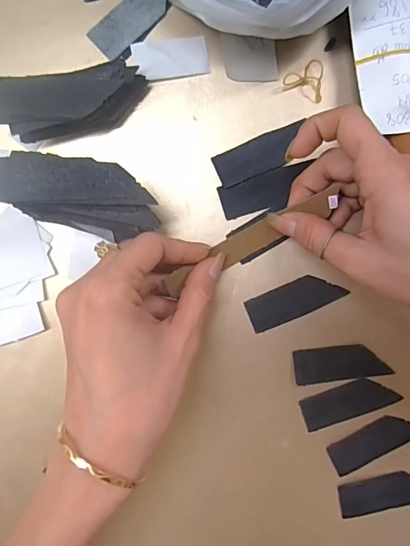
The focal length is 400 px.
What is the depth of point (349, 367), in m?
0.263
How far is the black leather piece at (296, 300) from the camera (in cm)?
26.4
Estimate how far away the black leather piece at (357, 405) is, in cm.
26.6
